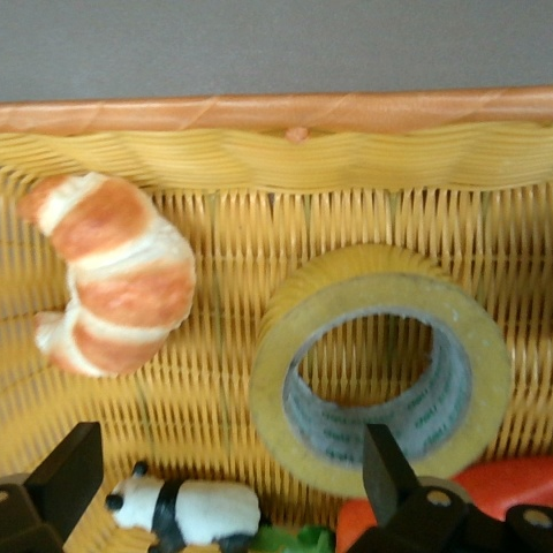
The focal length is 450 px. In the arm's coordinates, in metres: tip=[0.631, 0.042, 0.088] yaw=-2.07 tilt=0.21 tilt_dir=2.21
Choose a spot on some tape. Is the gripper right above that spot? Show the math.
Tape: pixel (442, 421)
Where the gripper would land: (244, 400)
Gap right in the image ≈ 0.091 m
Gap up in the image ≈ -0.016 m
Image right, in the arm's axes = (cos(yaw), sin(yaw)) = (cos(-2.07), sin(-2.07)) = (-0.479, -0.878)
Image up, in the arm's axes = (-sin(yaw), cos(yaw)) = (0.878, -0.479)
Move = gap right × image right + gap up × image up = 0.091 × (-0.479, -0.878) + (-0.016) × (0.878, -0.479) = (-0.058, -0.072) m
Goal = tip + move = (0.631, 0.042) + (-0.058, -0.072) = (0.573, -0.030) m
Length of the move = √((-0.058)² + (-0.072)²) = 0.092 m
Lined up (within 0.02 m)? 0.092 ≥ 0.02, so no
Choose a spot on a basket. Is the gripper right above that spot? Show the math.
Basket: pixel (491, 183)
Where the gripper would land: (244, 400)
Gap right in the image ≈ 0.109 m
Gap up in the image ≈ 0.090 m
Image right, in the arm's axes = (cos(yaw), sin(yaw)) = (cos(-2.07), sin(-2.07)) = (-0.479, -0.878)
Image up, in the arm's axes = (-sin(yaw), cos(yaw)) = (0.878, -0.479)
Move = gap right × image right + gap up × image up = 0.109 × (-0.479, -0.878) + 0.090 × (0.878, -0.479) = (0.027, -0.139) m
Goal = tip + move = (0.631, 0.042) + (0.027, -0.139) = (0.658, -0.097) m
Length of the move = √(0.027² + (-0.139)²) = 0.142 m
Lined up (within 0.02 m)? 0.142 ≥ 0.02, so no
